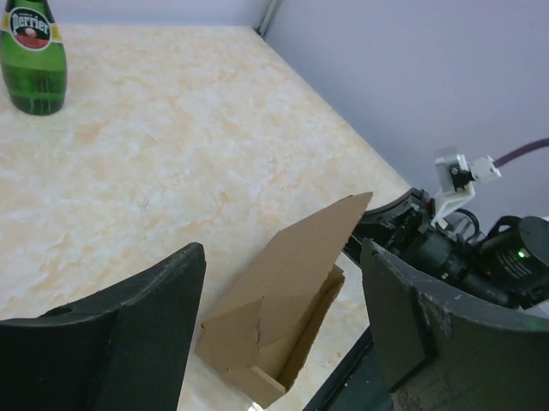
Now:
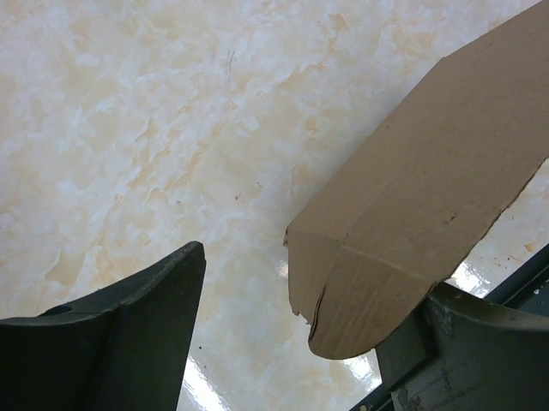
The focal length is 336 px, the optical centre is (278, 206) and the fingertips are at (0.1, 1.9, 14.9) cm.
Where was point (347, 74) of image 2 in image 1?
[229, 230]
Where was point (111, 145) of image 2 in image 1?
[19, 250]
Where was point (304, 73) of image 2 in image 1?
[199, 224]
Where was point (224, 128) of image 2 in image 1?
[134, 252]
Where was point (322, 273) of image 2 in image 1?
[251, 320]
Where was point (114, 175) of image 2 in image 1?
[15, 277]
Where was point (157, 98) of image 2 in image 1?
[76, 219]
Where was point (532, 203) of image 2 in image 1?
[337, 325]
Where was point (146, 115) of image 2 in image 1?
[62, 230]
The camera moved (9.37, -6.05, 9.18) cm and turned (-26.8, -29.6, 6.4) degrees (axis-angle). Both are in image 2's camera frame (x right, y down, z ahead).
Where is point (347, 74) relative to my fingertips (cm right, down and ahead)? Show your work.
Match in image 1: (229, 230)
Lens distortion: small
With the camera's turn undone = (229, 230) rotated by (26.8, 29.6, -6.4) degrees = (409, 53)
Parallax in x = 409 - 347 = 62 px
Pixels from centre = 409 - 278 = 131 px
Depth = (focal length · move right - pixels from centre · move ahead) / parallax = (336 · 9.37 - 131 · 9.18) / 62 = (3148.32 - 1202.58) / 62 = 1945.74 / 62 = 31.4 cm
Right of the camera = (x - centre x) · depth / focal length = (347 - 278) · 31.4 / 336 = 6.4 cm
Down from the camera = (y - centre y) · depth / focal length = (74 - 206) · 31.4 / 336 = -12.3 cm
From the fingertips = (right, down, depth) - fingertips = (6.4, -12.3, 31.4) - (0.1, 1.9, 14.9) = (6.3, -14.2, 16.5) cm
Between the fingers? no
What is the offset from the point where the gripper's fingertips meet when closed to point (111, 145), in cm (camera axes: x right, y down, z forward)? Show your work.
Match in image 1: (19, 250)
Lens distortion: small
With the camera's turn undone = (19, 250) rotated by (26.8, 29.6, -6.4) degrees = (225, 108)
Parallax in x = 225 - 111 = 114 px
Pixels from centre = 225 - 278 = -53 px
Depth = (focal length · move right - pixels from centre · move ahead) / parallax = (336 · 9.37 - (-53) · 9.18) / 114 = (3148.32 - (-486.54)) / 114 = 3634.86 / 114 = 31.9 cm
Right of the camera = (x - centre x) · depth / focal length = (111 - 278) · 31.9 / 336 = -15.9 cm
Down from the camera = (y - centre y) · depth / focal length = (145 - 206) · 31.9 / 336 = -5.8 cm
From the fingertips = (right, down, depth) - fingertips = (-15.9, -5.8, 31.9) - (0.1, 1.9, 14.9) = (-16.0, -7.7, 17.0) cm
Between the fingers? no
